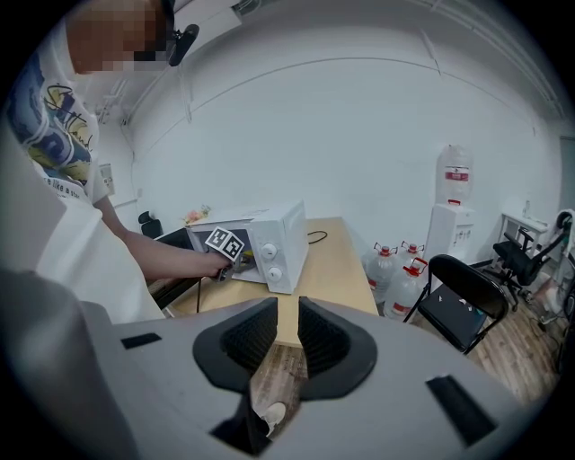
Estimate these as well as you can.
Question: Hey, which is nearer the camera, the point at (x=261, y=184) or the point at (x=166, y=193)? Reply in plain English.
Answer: The nearer one is the point at (x=261, y=184).

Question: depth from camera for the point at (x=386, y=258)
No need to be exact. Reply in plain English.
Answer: The camera is 35 in from the point at (x=386, y=258).

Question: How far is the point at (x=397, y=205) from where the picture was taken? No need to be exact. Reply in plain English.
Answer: 35 in or so.

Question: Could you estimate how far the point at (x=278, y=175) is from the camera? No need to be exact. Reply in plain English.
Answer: Close to 42 in.

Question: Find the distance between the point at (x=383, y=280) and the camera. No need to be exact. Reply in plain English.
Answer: I'd say 36 in.

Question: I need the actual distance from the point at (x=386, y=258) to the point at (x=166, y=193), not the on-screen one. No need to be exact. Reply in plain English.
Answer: It comes to 102 in.

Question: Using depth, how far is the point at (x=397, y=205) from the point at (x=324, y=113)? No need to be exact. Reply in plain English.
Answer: My estimate is 36 in.

